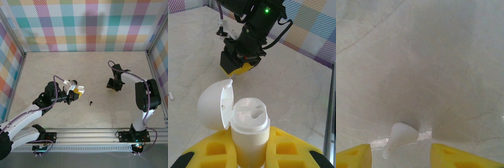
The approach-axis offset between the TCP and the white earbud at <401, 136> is 12 mm.
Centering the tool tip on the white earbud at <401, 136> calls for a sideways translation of 1 mm right.
